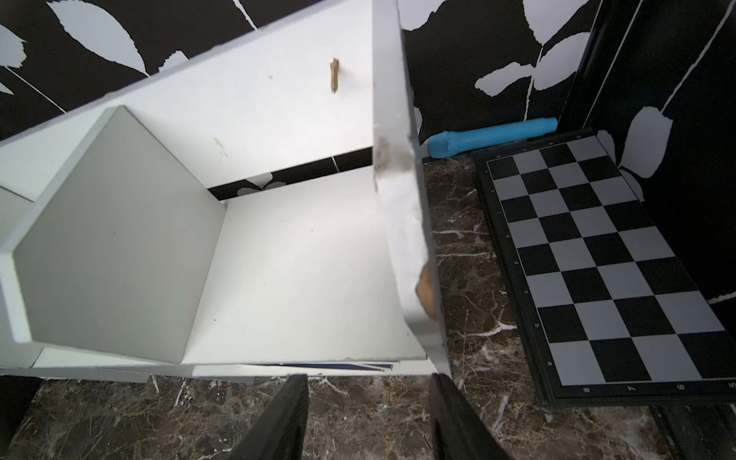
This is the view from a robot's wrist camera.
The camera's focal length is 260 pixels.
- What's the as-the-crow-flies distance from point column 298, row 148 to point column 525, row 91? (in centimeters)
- Roughly 43.6cm
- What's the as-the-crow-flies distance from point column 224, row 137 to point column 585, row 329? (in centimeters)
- Roughly 41.5cm
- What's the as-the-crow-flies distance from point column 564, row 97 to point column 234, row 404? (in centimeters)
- Roughly 74.1cm
